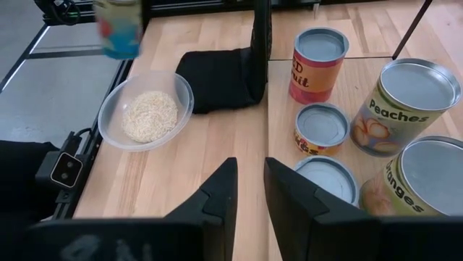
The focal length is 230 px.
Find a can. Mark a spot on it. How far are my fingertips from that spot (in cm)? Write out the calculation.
Where the fingertips would meet: at (252, 170), depth ≈ 10.9 cm
Can: at (417, 90), depth ≈ 22.3 cm
Ahead = object depth - fingertip depth = 22.3 - 10.9 = 11.4 cm
Right of the fingertips ≈ 17.0 cm
Down from the fingertips ≈ -5.6 cm
Straight-line distance = √(ahead² + right² + down²) = √(11.4² + 17.0² + (-5.6)²) = 21.2 cm
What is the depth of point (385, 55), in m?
0.434
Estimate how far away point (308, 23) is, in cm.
51.4
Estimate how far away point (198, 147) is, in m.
0.383
